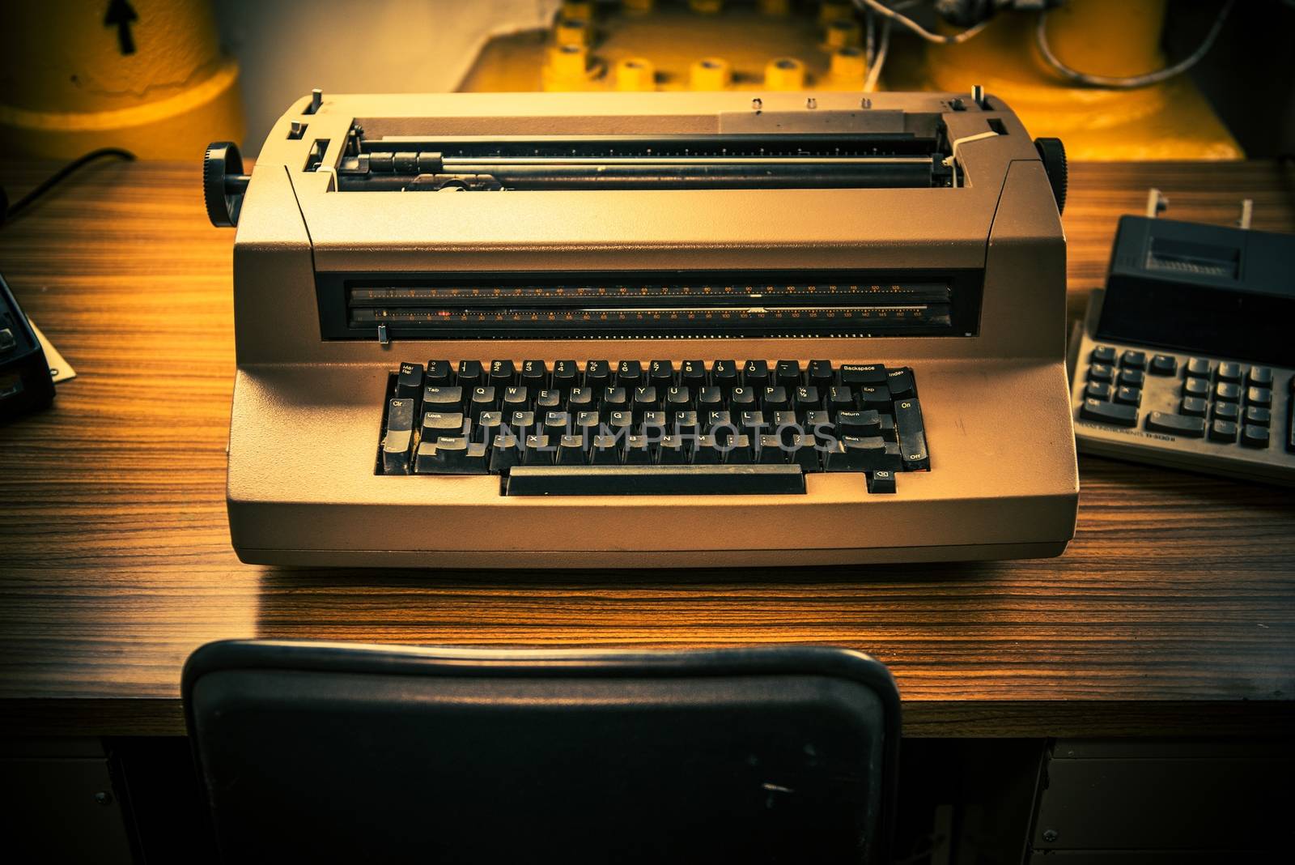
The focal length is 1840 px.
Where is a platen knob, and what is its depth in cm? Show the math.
Pixel: (223, 183)
Opposite edges: (222, 142), (224, 227)
Size in pixels = sqrt((224 - 222)^2 + (227 - 142)^2) = 85 px
Real size ≈ 5.4 cm
Distance from the camera = focal length * real size / size in pixels = 1840 * 5.4 / 85 = 116.9 cm
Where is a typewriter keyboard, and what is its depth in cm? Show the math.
Pixel: (653, 426)
Opposite edges: (385, 423), (925, 430)
Size in pixels = sqrt((925 - 385)^2 + (430 - 423)^2) = 540 px
Real size ≈ 32.0 cm
Distance from the camera = focal length * real size / size in pixels = 1840 * 32.0 / 540 = 109.0 cm
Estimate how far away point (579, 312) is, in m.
1.126
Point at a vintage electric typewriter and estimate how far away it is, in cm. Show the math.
Pixel: (645, 329)
Opposite edges: (237, 329), (1059, 329)
Size in pixels = 1059 - 237 = 822 px
Real size ≈ 49.8 cm
Distance from the camera = focal length * real size / size in pixels = 1840 * 49.8 / 822 = 111.5 cm
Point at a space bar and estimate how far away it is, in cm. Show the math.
Pixel: (657, 480)
Opposite edges: (509, 480), (804, 480)
Size in pixels = 804 - 509 = 295 px
Real size ≈ 17.2 cm
Distance from the camera = focal length * real size / size in pixels = 1840 * 17.2 / 295 = 107.3 cm
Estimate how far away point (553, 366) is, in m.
1.128
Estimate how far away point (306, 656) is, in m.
0.817
